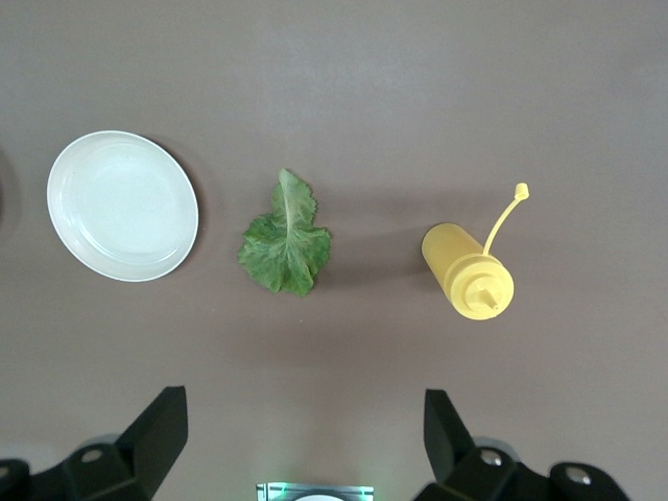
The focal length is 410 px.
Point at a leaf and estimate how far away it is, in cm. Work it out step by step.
Position in the image: (284, 251)
Endpoints: (263, 285), (313, 199)
Apparent span = √((313 − 263)² + (285 − 199)²) = 99 px
True span ≈ 13.7 cm
Distance from the camera = focal length × true span / apparent span = 410 × 13.7 / 99 = 56.7 cm
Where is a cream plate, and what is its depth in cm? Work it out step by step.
Position in the image: (121, 200)
Endpoints: (65, 148), (179, 262)
Apparent span = √((179 − 65)² + (262 − 148)²) = 161 px
True span ≈ 20.1 cm
Distance from the camera = focal length × true span / apparent span = 410 × 20.1 / 161 = 51.2 cm
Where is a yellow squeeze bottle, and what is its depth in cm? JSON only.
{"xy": [474, 281], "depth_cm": 30.9}
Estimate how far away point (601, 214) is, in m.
0.525
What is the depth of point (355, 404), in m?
0.618
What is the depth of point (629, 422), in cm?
61.0
